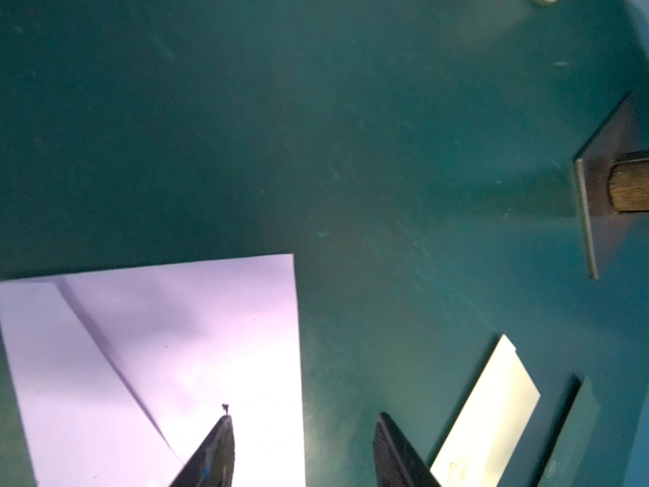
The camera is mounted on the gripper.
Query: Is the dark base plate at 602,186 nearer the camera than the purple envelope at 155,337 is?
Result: Nope.
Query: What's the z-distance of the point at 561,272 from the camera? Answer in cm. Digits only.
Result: 29.2
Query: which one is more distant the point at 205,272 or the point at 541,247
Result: point at 541,247
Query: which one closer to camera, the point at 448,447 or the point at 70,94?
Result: point at 70,94
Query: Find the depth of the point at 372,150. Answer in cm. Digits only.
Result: 16.1
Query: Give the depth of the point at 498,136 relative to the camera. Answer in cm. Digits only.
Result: 22.0
